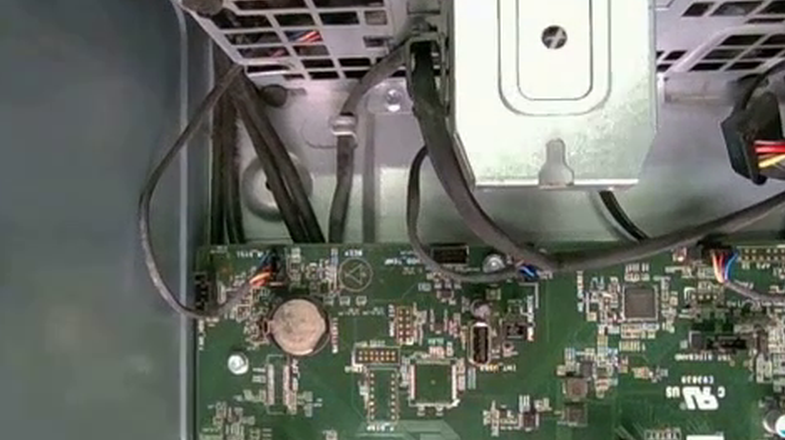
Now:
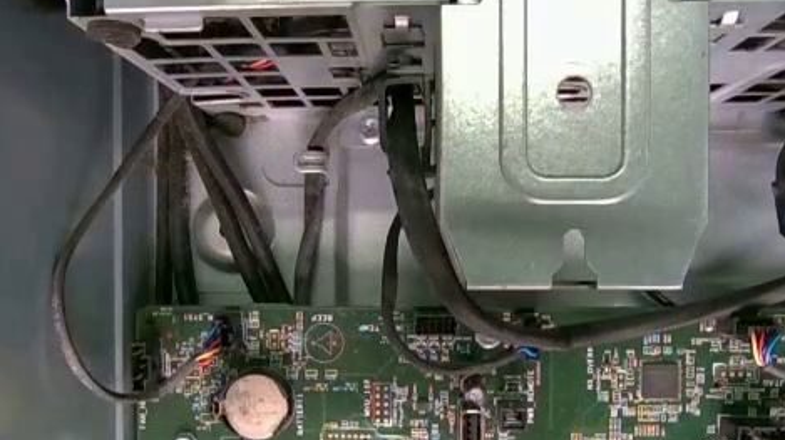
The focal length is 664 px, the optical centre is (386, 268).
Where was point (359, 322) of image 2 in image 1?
[384, 256]
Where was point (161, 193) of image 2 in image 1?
[216, 153]
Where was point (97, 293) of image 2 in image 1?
[169, 228]
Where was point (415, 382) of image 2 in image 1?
[432, 306]
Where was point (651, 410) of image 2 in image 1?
[633, 328]
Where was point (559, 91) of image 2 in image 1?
[543, 37]
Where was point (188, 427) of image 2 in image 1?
[240, 347]
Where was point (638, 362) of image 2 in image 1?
[621, 287]
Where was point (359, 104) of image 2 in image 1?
[385, 70]
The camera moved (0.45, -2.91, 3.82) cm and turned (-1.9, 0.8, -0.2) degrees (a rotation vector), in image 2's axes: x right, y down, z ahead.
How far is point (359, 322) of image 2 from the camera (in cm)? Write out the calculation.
Match in image 1: (384, 256)
Lens distortion: small
With the camera's turn undone = (384, 256) rotated by (1.9, -0.8, 0.2) degrees = (375, 234)
Disparity in y = 234 - 322 = -88 px
Pixels from centre = 234 - 268 = -34 px
Depth = (focal length * move down - pixels from centre * move ahead) / disparity = (664 * (-2.91) - (-34) * 3.82) / (-88) = (-1932.24 - (-129.88)) / (-88) = -1802.36 / (-88) = 20.5 cm
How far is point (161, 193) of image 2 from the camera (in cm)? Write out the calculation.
Match in image 1: (216, 153)
Lens distortion: small
With the camera's turn undone = (216, 153) rotated by (1.9, -0.8, 0.2) degrees = (205, 129)
Disparity in y = 129 - 193 = -64 px
Pixels from centre = 129 - 268 = -139 px
Depth = (focal length * move down - pixels from centre * move ahead) / disparity = (664 * (-2.91) - (-139) * 3.82) / (-64) = (-1932.24 - (-530.98)) / (-64) = -1401.26 / (-64) = 21.9 cm
